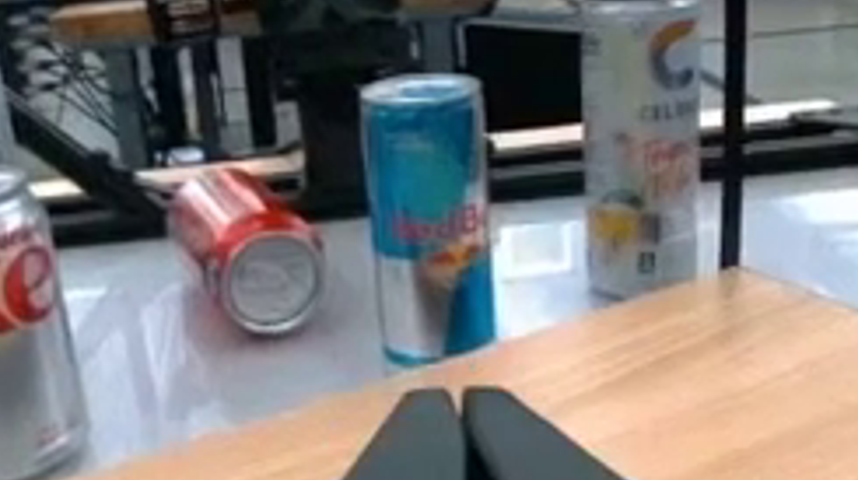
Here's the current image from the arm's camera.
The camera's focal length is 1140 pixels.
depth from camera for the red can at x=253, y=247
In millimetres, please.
Approximately 565 millimetres.
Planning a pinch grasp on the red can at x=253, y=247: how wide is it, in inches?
Around 2.2 inches, I'd say.
